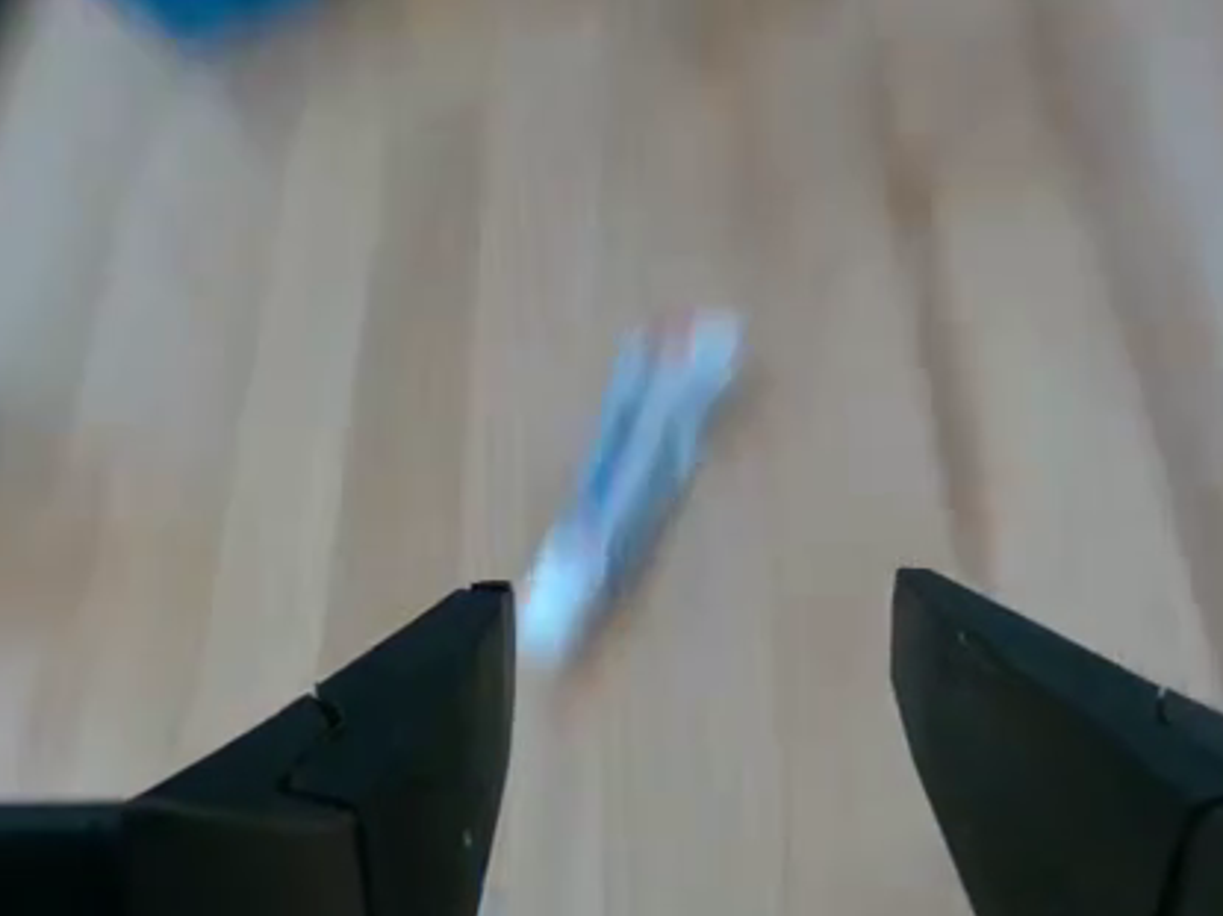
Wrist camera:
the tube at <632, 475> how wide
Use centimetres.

Around 3 centimetres across.

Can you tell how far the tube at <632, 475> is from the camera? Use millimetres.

270 millimetres or so.

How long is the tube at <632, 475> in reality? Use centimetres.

That's around 12 centimetres.

